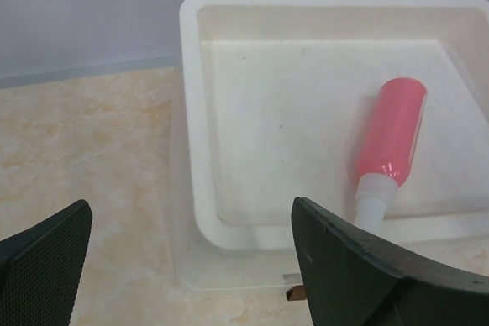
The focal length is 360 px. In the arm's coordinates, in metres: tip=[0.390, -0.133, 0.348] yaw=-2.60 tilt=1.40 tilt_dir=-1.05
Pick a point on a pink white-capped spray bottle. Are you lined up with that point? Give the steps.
Pink white-capped spray bottle: at (391, 130)
Going straight down, the gripper lands at: (170, 314)
Gap right in the picture ≈ 0.139 m
Gap up in the picture ≈ 0.081 m
Picture right, in the arm's axes = (cos(yaw), sin(yaw)) = (cos(-2.60), sin(-2.60)) = (-0.857, -0.516)
Picture up, in the arm's axes = (-sin(yaw), cos(yaw)) = (0.516, -0.857)
Move = gap right * picture right + gap up * picture up = 0.139 * (-0.857, -0.516) + 0.081 * (0.516, -0.857) = (-0.077, -0.141) m
Target = tip + move = (0.390, -0.133) + (-0.077, -0.141) = (0.313, -0.274) m
Length of the move = sqrt((-0.077)^2 + (-0.141)^2) = 0.161 m
Lined up (within 0.02 m)? 0.161 >= 0.02, so no
